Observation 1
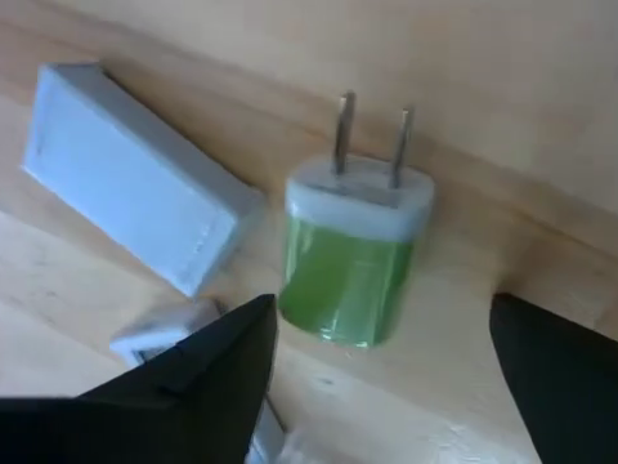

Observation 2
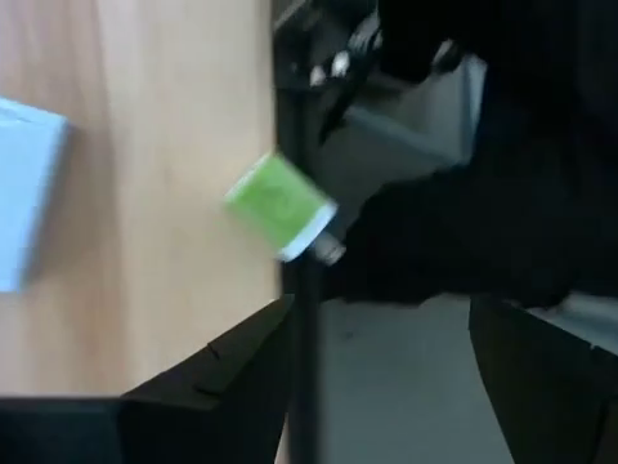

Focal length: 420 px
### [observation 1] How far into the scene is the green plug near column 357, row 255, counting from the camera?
8.4 centimeters.

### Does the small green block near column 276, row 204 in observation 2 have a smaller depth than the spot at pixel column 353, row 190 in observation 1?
No.

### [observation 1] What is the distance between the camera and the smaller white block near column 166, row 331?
13.0 centimeters.

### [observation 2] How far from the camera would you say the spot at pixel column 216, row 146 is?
17.5 centimeters.

